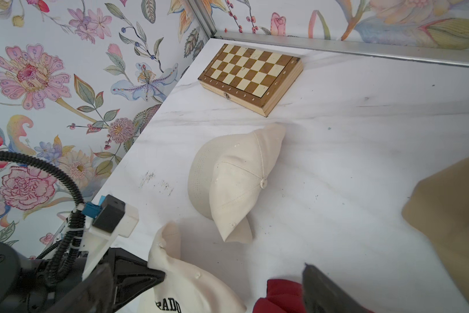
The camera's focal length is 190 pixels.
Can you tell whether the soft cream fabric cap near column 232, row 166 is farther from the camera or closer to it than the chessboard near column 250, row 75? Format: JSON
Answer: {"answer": "closer"}
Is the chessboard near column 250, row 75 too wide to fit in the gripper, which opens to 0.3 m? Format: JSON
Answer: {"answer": false}
